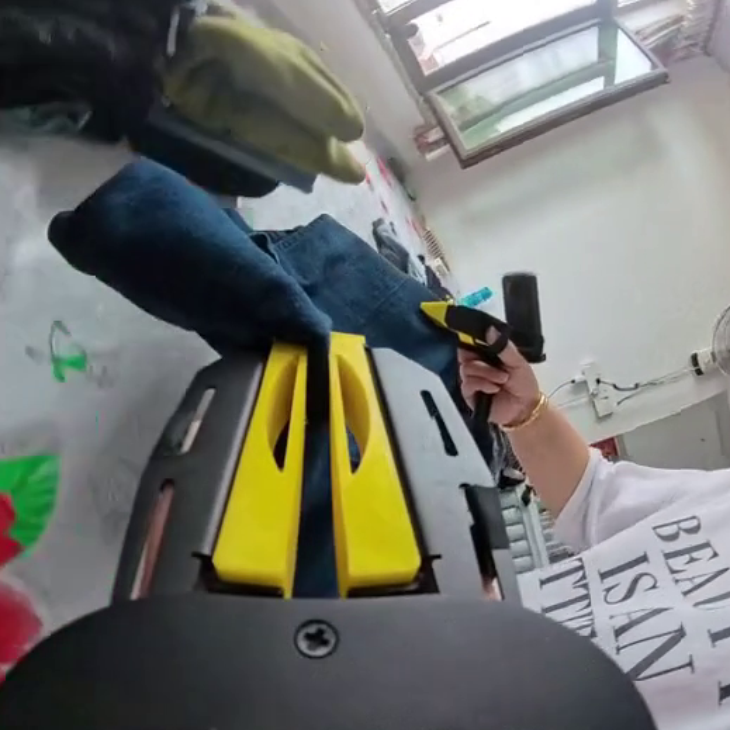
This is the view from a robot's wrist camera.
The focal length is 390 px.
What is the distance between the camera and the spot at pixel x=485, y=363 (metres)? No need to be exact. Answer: Maybe 0.42 m.
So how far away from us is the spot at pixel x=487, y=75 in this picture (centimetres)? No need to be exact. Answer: The camera is 213 cm from the spot at pixel x=487, y=75.
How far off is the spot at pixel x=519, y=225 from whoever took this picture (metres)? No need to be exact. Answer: Maybe 2.31 m.
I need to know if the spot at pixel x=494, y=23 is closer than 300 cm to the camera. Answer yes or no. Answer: Yes.
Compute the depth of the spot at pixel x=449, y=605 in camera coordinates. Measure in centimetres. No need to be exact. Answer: I'd say 5 cm.
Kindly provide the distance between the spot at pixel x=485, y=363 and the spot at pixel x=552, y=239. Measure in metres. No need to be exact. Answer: Somewhere around 2.18 m.
